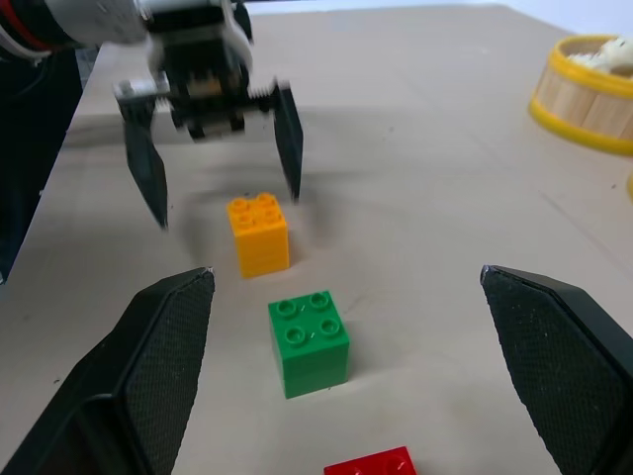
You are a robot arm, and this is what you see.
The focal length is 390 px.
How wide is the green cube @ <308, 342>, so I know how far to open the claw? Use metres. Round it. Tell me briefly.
The span of the green cube @ <308, 342> from edge to edge is 0.03 metres.
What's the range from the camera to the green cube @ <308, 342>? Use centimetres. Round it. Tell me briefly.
In camera coordinates, the green cube @ <308, 342> has a depth of 17 centimetres.
